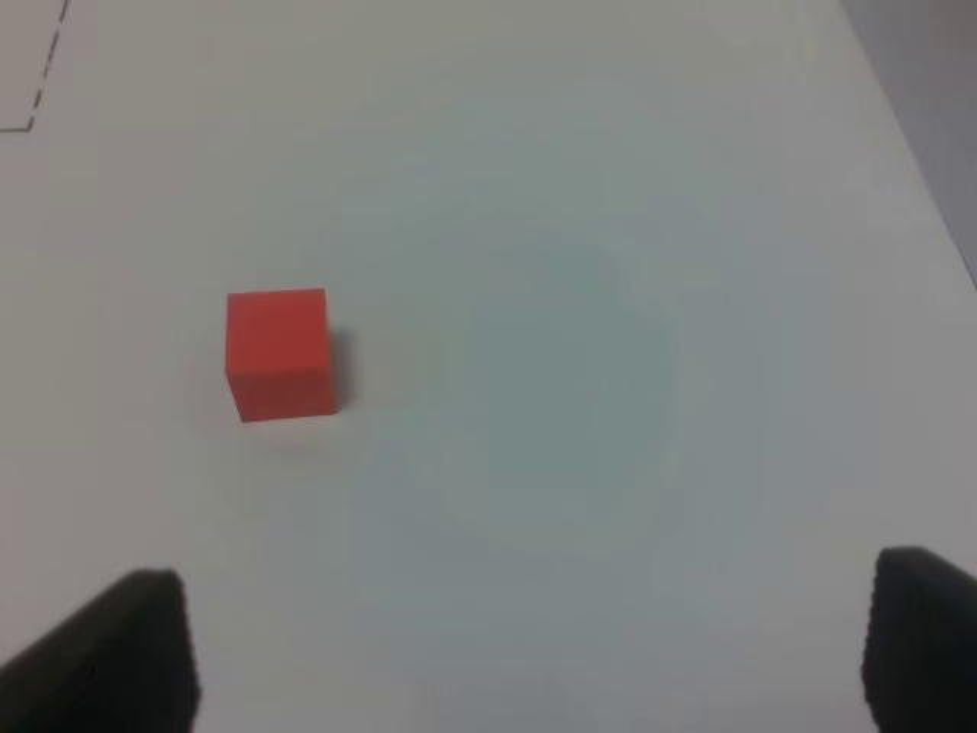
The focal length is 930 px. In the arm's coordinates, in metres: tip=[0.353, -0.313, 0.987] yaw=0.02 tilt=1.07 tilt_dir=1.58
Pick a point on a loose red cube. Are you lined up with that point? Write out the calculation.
Loose red cube: at (277, 351)
Going straight down, the gripper lands: below the image
Offset right in the image ~ -0.076 m
Offset up in the image ~ 0.189 m
Image right, in the arm's axes = (cos(yaw), sin(yaw)) = (cos(0.02), sin(0.02)) = (1.000, 0.020)
Image up, in the arm's axes = (-sin(yaw), cos(yaw)) = (-0.020, 1.000)
Move = offset right * image right + offset up * image up = -0.076 * (1.000, 0.020) + 0.189 * (-0.020, 1.000) = (-0.080, 0.187) m
Target = tip + move = (0.353, -0.313) + (-0.080, 0.187) = (0.273, -0.126) m
Distance to move = sqrt((-0.080)**2 + 0.187**2) = 0.203 m
Lined up (within 0.02 m)? 0.203 >= 0.02, so no
